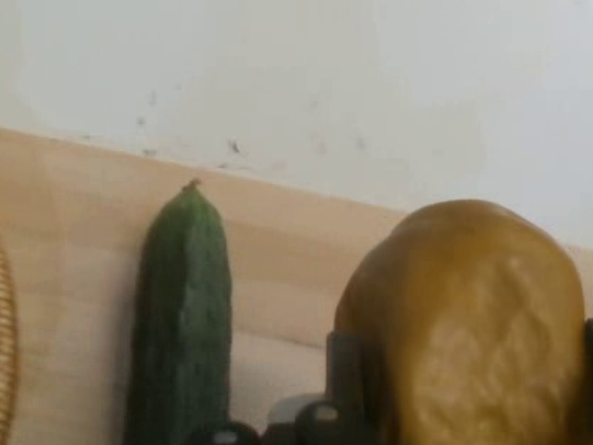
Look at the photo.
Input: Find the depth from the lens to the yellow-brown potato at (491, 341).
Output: 16.1 cm
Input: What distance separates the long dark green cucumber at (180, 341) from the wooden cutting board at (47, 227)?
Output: 9.1 cm
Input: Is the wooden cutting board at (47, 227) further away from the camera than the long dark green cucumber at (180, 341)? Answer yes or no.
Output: yes
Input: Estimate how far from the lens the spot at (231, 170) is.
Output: 39.7 cm
